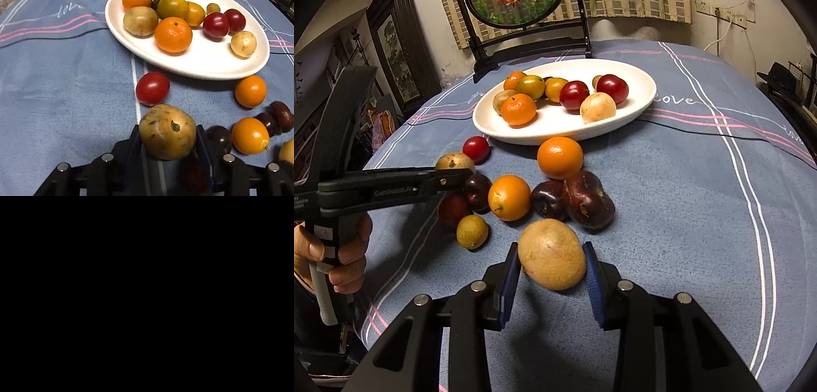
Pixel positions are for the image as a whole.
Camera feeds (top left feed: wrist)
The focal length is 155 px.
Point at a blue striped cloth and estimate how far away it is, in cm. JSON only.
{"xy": [41, 93], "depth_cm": 13.0}
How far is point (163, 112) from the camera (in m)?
0.106
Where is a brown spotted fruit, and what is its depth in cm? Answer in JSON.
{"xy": [167, 130], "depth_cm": 9.8}
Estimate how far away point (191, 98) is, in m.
0.160
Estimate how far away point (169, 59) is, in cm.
17.9
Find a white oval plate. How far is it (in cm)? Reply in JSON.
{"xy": [192, 71], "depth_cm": 13.9}
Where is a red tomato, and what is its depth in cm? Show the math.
Pixel: (152, 88)
Opposite edges: (142, 104), (162, 73)
Span in the image = √((162 − 142)² + (104 − 73)²) = 37 px
True span ≈ 3.3 cm
Distance = focal length × true span / span in the image = 155 × 3.3 / 37 = 13.8 cm
